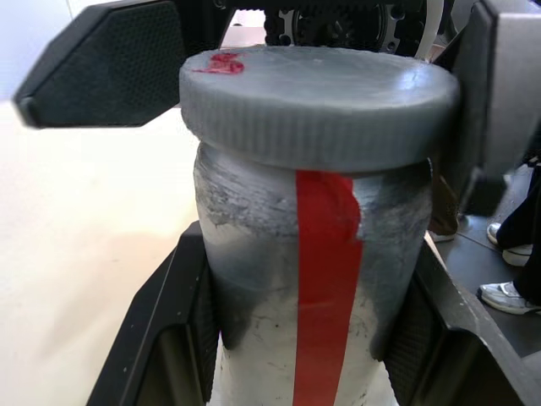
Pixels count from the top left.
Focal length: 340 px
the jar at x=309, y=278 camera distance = 2.3 inches
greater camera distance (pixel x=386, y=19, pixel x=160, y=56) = pixel x=386, y=19
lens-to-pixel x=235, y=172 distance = 2.2 inches
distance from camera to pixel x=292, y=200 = 2.1 inches
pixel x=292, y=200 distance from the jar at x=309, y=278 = 0.6 inches
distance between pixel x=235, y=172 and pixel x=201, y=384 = 1.6 inches
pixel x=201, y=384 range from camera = 2.5 inches
